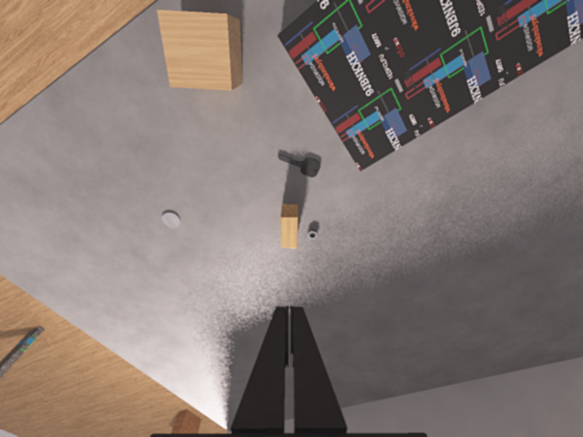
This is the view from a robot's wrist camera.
* **point [436, 144] range from camera (cm):** 32
* **the book near [418, 60] range from camera (cm):** 26
* **the block near [289, 225] range from camera (cm):** 34
